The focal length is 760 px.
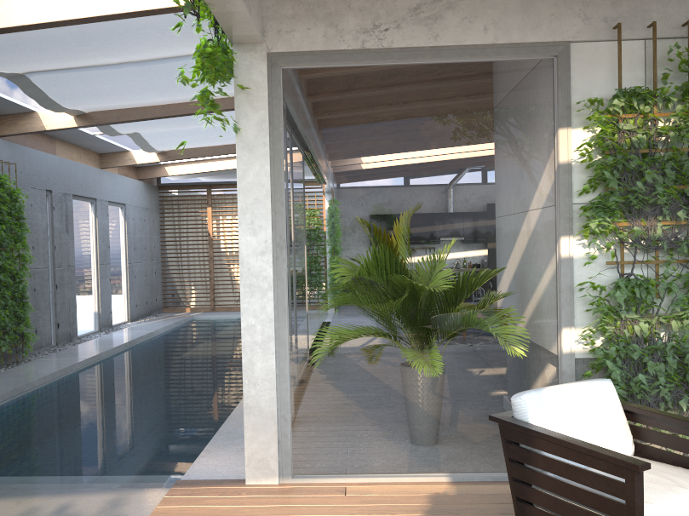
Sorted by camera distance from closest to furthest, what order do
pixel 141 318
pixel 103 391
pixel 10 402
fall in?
pixel 10 402, pixel 103 391, pixel 141 318

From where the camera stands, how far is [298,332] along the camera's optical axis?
4683mm

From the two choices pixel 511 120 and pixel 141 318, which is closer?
pixel 511 120

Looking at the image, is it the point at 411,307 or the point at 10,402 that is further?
the point at 10,402

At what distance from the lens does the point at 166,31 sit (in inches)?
269

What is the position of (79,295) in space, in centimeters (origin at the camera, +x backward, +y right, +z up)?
(-1306, -463, -65)

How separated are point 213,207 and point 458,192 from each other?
14148mm

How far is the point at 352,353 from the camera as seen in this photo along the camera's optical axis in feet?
15.3

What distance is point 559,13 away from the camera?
4.57m

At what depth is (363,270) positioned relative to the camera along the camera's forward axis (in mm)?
4670

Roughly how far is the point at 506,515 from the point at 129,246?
13038 millimetres

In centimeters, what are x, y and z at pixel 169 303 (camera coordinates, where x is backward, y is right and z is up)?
(-1894, -443, -115)

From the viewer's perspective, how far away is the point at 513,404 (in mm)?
3540

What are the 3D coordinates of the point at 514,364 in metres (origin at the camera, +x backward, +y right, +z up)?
(-4.66, 1.05, -0.65)

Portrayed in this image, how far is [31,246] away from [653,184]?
9.18m

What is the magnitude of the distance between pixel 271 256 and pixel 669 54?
2.57 meters

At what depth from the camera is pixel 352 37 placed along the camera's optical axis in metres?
4.59

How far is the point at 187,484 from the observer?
184 inches

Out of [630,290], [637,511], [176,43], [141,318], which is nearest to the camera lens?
[637,511]

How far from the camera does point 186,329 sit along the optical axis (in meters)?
14.7

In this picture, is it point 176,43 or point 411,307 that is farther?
point 176,43

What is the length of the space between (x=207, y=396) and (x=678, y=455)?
5314 millimetres

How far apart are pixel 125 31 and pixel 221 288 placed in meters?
11.9
